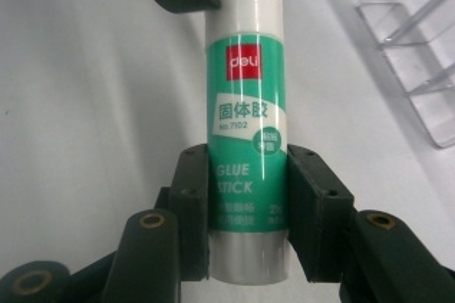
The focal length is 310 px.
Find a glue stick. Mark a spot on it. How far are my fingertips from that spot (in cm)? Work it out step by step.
Where the fingertips would meet: pixel (243, 171), depth ≈ 11.2 cm
Glue stick: pixel (243, 26), depth ≈ 8.2 cm
Forward = object depth - fingertip depth = 8.2 - 11.2 = -3.0 cm
Right of the fingertips ≈ -0.2 cm
Down from the fingertips ≈ -4.0 cm
Total distance = √(forward² + right² + down²) = √((-3.0)² + (-0.2)² + (-4.0)²) = 5.0 cm
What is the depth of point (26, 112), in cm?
13.6
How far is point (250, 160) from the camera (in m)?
0.078
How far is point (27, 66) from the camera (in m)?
0.144
